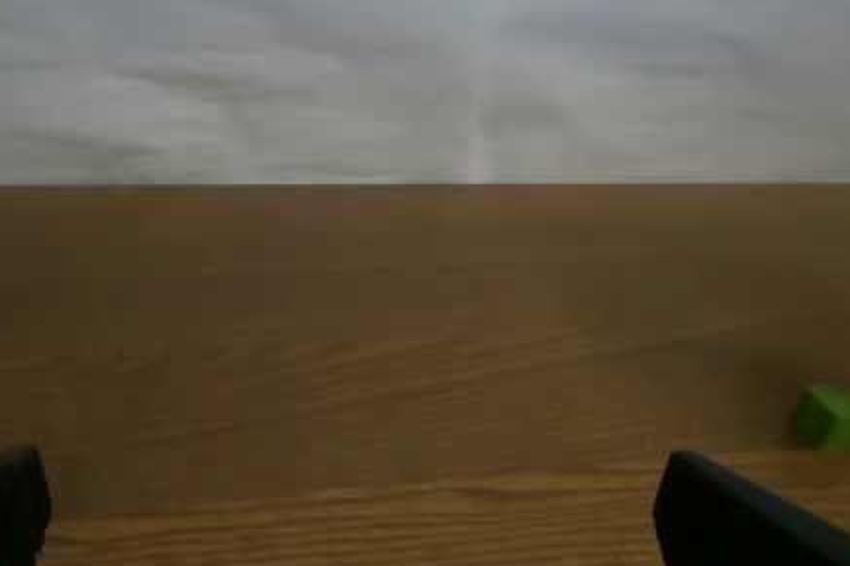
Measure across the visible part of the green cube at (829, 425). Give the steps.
Physical size: about 3.9 cm
Edge pixels: (818, 448), (847, 390)
Size in the image = sqrt((847 - 818)^2 + (448 - 390)^2) = 65 px
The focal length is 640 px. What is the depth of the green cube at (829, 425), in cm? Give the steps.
Distance from the camera = focal length * physical size / size in the image = 640 * 3.9 / 65 = 38.4 cm
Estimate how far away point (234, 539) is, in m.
0.287
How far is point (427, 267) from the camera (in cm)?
52.1
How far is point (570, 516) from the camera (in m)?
0.310
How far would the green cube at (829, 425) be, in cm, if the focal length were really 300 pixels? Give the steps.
Distance from the camera = focal length * physical size / size in the image = 300 * 3.9 / 65 = 18.0 cm
